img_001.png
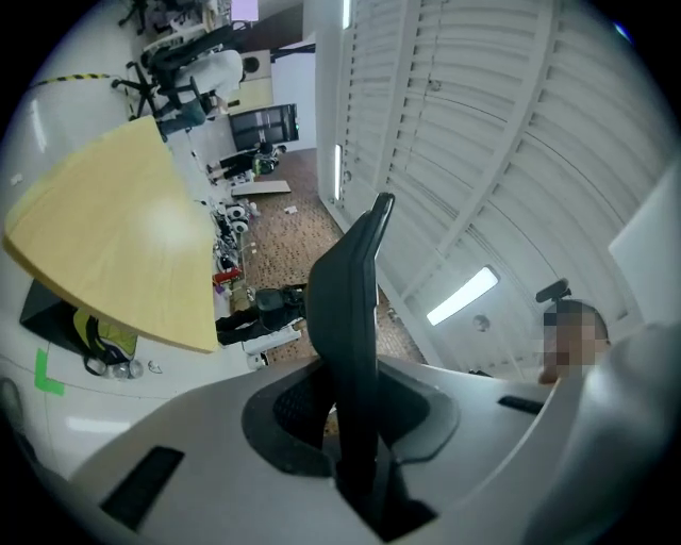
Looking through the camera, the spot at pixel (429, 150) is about 1.53 metres away.
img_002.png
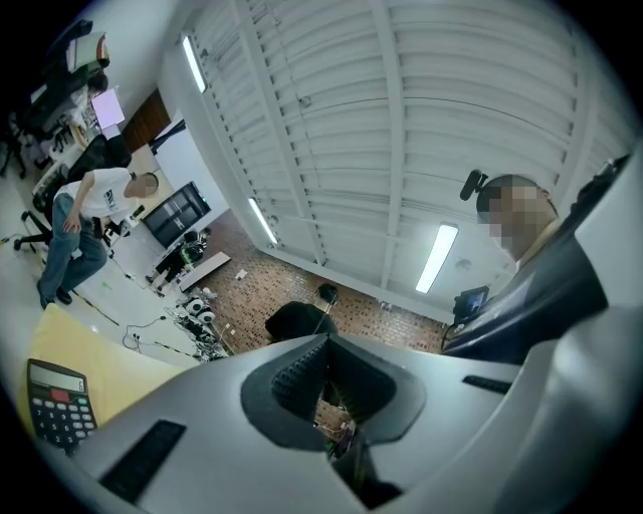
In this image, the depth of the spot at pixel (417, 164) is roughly 1.26 metres.
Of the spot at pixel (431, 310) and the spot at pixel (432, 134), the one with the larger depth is the spot at pixel (431, 310).
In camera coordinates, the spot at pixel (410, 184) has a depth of 1.45 metres.
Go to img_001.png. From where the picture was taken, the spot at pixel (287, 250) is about 3.33 metres away.
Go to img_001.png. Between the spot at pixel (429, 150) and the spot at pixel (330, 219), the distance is 2.73 metres.
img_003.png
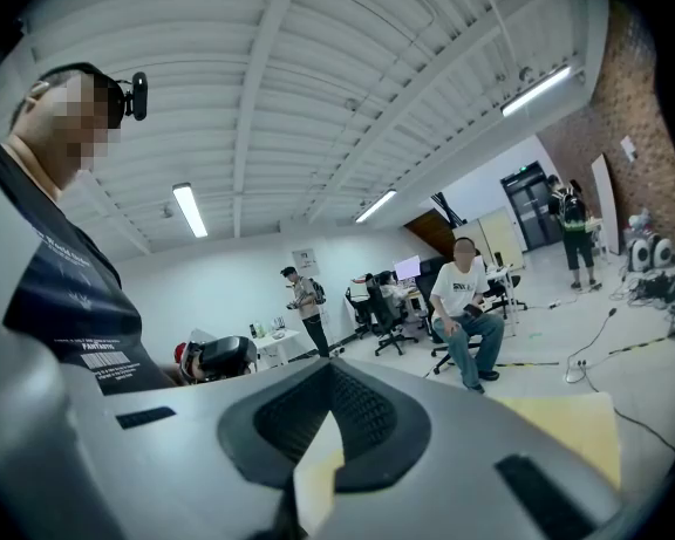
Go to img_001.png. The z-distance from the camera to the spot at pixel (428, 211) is 1.94 metres.
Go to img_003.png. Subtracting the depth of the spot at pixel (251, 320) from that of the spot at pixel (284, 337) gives -0.65 metres.
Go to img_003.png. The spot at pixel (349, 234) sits 4.38 metres from the camera.
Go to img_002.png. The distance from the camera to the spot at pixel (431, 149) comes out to 1.08 metres.
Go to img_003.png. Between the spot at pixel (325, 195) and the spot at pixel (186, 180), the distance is 2.11 metres.
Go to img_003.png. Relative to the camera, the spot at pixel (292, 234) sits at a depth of 3.66 metres.
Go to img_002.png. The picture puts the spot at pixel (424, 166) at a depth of 1.24 metres.
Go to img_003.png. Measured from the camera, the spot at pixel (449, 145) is 2.26 metres away.
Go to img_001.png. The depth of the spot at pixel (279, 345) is 2.18 metres.
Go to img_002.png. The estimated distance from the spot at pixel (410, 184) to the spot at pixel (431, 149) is 0.43 metres.
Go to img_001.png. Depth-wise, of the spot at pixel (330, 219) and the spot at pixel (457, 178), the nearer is the spot at pixel (457, 178).
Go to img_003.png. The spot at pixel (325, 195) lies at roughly 2.99 metres from the camera.
